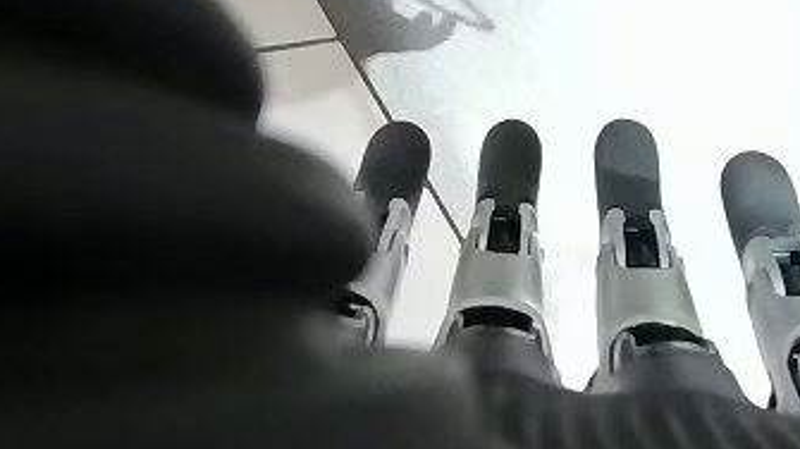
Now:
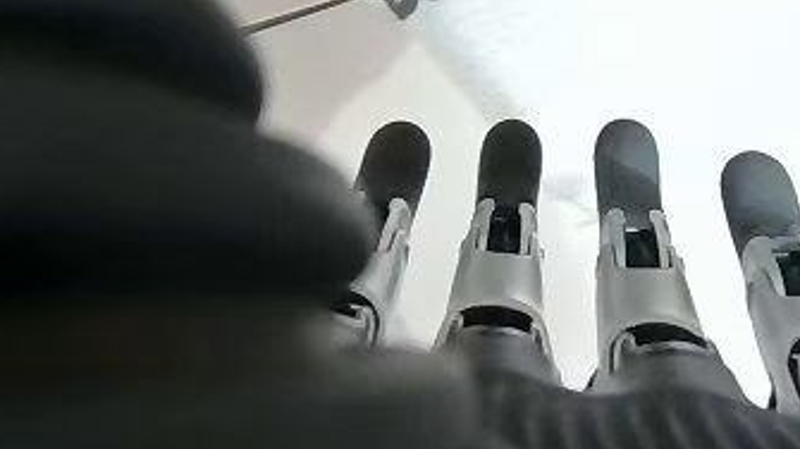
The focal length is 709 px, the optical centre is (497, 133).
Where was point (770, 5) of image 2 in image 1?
[734, 115]
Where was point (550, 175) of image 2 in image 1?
hidden
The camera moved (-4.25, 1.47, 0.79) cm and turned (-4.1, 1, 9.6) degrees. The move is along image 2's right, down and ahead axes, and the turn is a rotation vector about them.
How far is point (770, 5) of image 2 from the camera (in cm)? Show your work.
Same point in image 1: (734, 115)
Lens distortion: small
Without the rotation = (734, 115) rotated by (4.1, -1, -9.6) degrees = (711, 26)
Shift in x = 711 - 770 = -59 px
Pixels from centre = 711 - 497 = 214 px
Depth = (focal length · move right - pixels from centre · move ahead) / shift = (709 · (-4.25) - 214 · 0.79) / (-59) = (-3013.25 - 169.06) / (-59) = -3182.31 / (-59) = 53.9 cm
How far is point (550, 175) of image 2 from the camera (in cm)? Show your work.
Same point in image 1: hidden, so can't triangulate
Depth by eye ≈ 57.9 cm
